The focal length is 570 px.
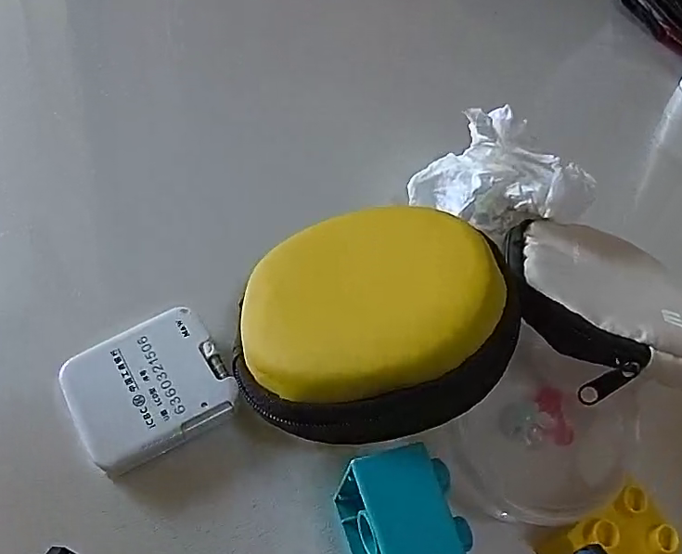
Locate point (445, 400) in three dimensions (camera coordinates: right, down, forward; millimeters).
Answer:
(24, 28, 129)

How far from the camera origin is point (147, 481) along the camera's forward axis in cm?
14.6

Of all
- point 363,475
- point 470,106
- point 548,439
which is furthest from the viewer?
point 470,106

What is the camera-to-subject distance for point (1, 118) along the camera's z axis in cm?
24.0

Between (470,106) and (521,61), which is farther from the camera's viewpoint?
(521,61)

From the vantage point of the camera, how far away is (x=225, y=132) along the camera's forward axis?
243 mm

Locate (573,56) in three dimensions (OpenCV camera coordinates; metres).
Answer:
(0.160, -0.162, 0.359)

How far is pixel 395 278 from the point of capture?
0.145 meters

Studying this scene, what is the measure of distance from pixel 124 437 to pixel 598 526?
0.135 metres

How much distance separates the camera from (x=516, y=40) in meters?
0.354

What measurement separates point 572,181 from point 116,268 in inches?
6.56

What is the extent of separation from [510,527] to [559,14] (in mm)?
412

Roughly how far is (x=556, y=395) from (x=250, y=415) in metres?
0.100

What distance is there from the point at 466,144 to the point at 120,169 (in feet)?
0.508

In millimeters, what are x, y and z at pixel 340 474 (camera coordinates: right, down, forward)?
(0, 56, 156)

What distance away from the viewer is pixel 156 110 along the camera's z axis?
0.818 ft

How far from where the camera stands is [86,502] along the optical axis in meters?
0.139

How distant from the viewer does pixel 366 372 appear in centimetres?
12.8

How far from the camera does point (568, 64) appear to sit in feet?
1.140

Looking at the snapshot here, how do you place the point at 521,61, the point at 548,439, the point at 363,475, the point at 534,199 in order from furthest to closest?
the point at 521,61, the point at 534,199, the point at 548,439, the point at 363,475

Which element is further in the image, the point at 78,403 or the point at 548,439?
the point at 548,439

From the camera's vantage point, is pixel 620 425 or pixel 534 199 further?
pixel 534 199

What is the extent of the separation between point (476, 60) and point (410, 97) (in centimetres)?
7.3
